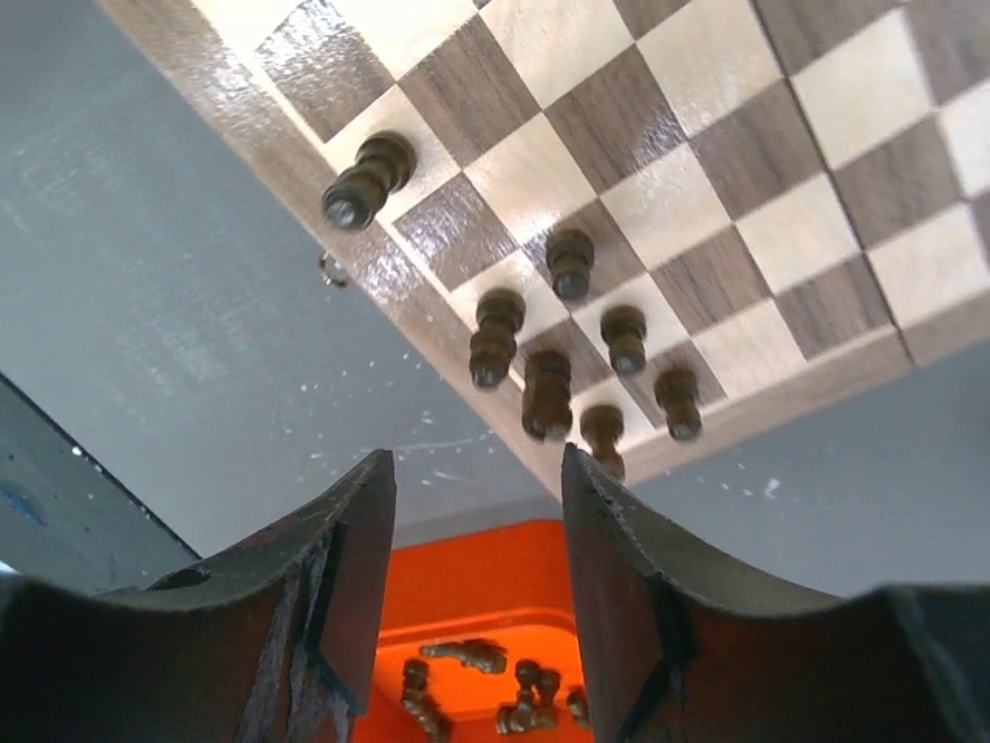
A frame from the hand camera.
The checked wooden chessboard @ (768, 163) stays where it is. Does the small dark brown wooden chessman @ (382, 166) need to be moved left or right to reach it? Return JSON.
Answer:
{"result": "right"}
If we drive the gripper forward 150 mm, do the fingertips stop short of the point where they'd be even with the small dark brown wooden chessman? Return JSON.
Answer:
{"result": false}
